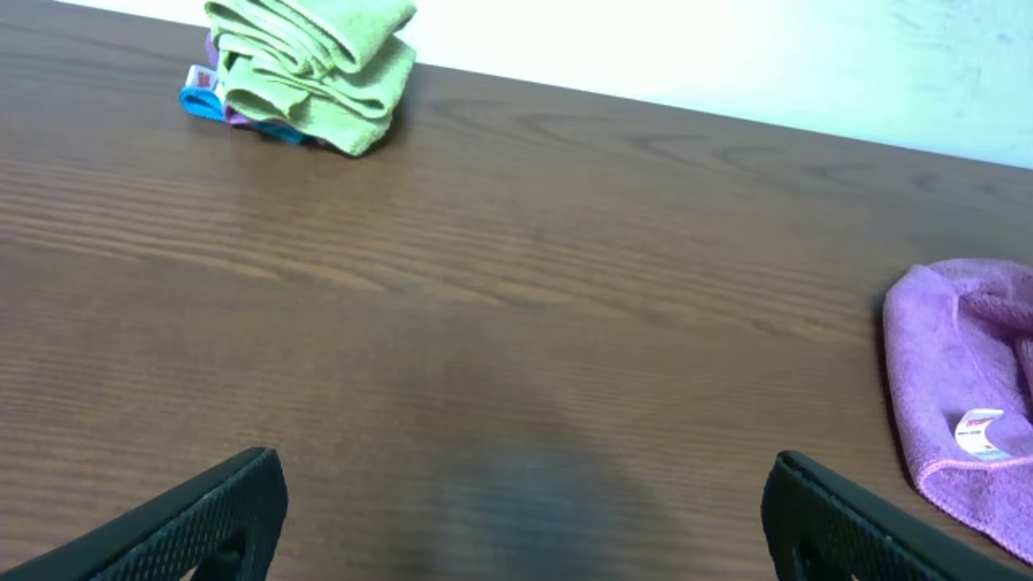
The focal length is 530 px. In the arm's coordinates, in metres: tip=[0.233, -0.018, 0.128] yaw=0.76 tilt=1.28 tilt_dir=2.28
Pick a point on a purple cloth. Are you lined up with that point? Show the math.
Purple cloth: at (959, 300)
Where the gripper would land, going straight down: below the image
Offset right in the image ≈ 0.357 m
Offset up in the image ≈ 0.236 m
Image right, in the arm's axes = (cos(yaw), sin(yaw)) = (cos(0.76), sin(0.76)) = (0.725, 0.689)
Image up, in the arm's axes = (-sin(yaw), cos(yaw)) = (-0.689, 0.725)
Move = offset right × image right + offset up × image up = 0.357 × (0.725, 0.689) + 0.236 × (-0.689, 0.725) = (0.096, 0.417) m
Goal = tip + move = (0.233, -0.018) + (0.096, 0.417) = (0.329, 0.399) m
Distance to move = √(0.096² + 0.417²) = 0.428 m
Lined up (within 0.02 m)? 0.428 ≥ 0.02, so no
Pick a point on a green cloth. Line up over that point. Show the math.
Green cloth: at (317, 62)
Where the gripper would land, going straight down: below the image
Offset right in the image ≈ -0.133 m
Offset up in the image ≈ 0.326 m
Image right, in the arm's axes = (cos(yaw), sin(yaw)) = (cos(0.76), sin(0.76)) = (0.725, 0.689)
Image up, in the arm's axes = (-sin(yaw), cos(yaw)) = (-0.689, 0.725)
Move = offset right × image right + offset up × image up = -0.133 × (0.725, 0.689) + 0.326 × (-0.689, 0.725) = (-0.321, 0.145) m
Goal = tip + move = (0.233, -0.018) + (-0.321, 0.145) = (-0.088, 0.127) m
Distance to move = √((-0.321)² + 0.145²) = 0.352 m
Lined up before the move (within 0.02 m)? 0.352 ≥ 0.02, so no
